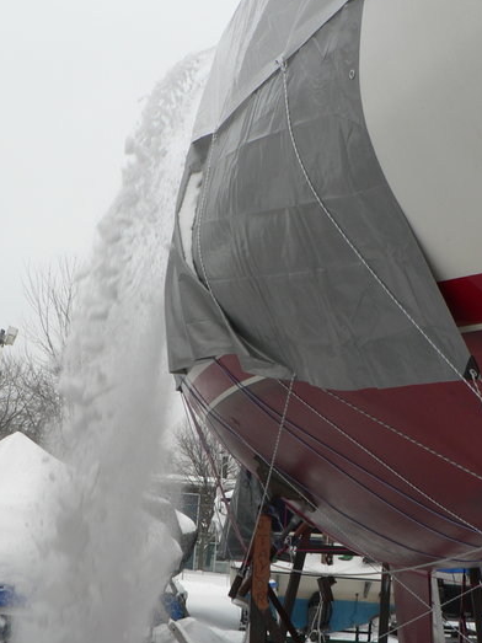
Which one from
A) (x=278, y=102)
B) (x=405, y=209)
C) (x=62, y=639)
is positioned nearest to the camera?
(x=405, y=209)

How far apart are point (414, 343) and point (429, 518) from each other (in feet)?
4.79

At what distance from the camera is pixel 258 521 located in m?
4.08

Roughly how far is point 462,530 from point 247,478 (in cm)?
243

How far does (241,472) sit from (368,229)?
12.7 ft

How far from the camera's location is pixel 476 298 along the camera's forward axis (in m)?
2.36

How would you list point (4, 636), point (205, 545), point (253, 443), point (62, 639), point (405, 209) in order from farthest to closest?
point (205, 545) > point (4, 636) > point (62, 639) > point (253, 443) > point (405, 209)

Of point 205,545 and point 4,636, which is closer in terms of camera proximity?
point 4,636

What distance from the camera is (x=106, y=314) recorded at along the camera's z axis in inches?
235

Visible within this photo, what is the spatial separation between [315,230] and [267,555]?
6.61 ft

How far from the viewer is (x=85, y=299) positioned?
607cm

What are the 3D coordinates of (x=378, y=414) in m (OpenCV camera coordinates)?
(0.55, 0.37, 3.01)

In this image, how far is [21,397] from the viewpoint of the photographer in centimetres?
3124

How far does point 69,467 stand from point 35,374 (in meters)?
24.8

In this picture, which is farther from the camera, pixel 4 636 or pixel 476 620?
pixel 4 636

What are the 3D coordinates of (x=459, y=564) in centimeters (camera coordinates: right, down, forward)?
(138, 154, 470)

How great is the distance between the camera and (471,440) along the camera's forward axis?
2826 mm

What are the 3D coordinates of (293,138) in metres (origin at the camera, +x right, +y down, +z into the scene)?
(0.18, -0.63, 2.65)

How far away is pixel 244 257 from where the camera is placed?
2937 mm

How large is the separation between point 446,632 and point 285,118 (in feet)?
44.8

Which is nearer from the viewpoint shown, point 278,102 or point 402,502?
point 278,102

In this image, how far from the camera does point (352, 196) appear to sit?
2.41 metres

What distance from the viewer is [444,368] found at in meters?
2.33
